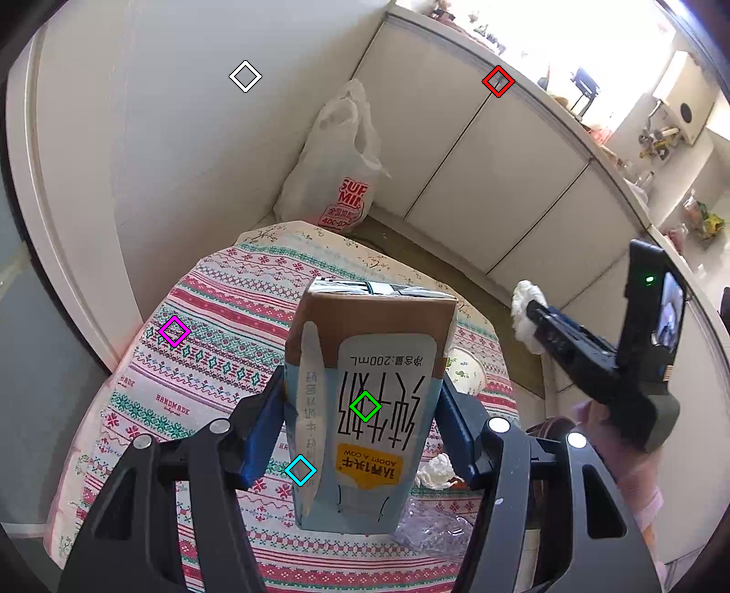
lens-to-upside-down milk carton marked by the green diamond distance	9.7 cm.
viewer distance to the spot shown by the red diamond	57.2 cm.
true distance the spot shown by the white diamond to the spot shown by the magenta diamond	41.6 cm.
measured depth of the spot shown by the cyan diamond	10.0 cm.
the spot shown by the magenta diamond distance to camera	28.1 cm.
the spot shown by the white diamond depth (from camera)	32.9 cm.
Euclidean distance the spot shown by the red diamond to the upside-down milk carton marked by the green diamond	93.9 cm.
